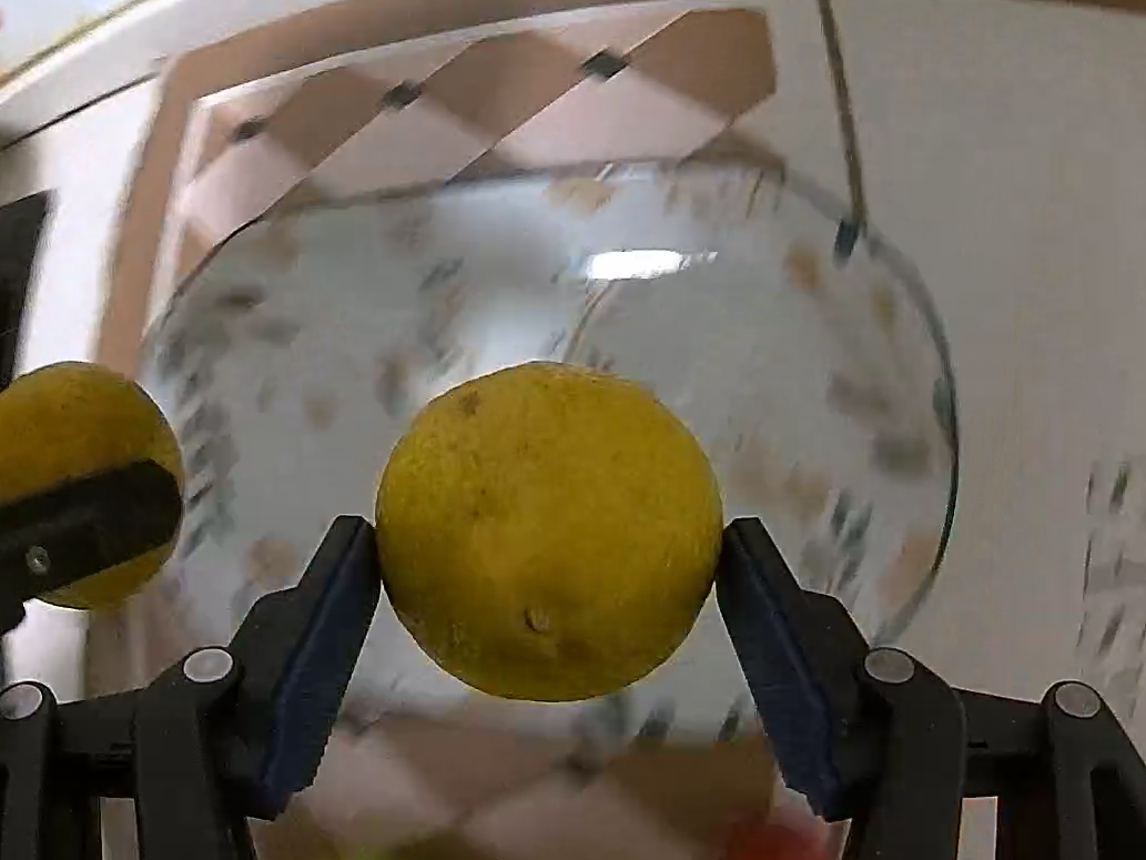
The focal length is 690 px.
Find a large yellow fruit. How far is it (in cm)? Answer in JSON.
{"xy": [547, 503], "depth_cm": 9.4}
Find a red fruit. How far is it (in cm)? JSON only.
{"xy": [769, 859], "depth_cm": 15.2}
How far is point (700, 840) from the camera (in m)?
0.165
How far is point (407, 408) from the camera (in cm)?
21.5
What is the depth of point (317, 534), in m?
0.216
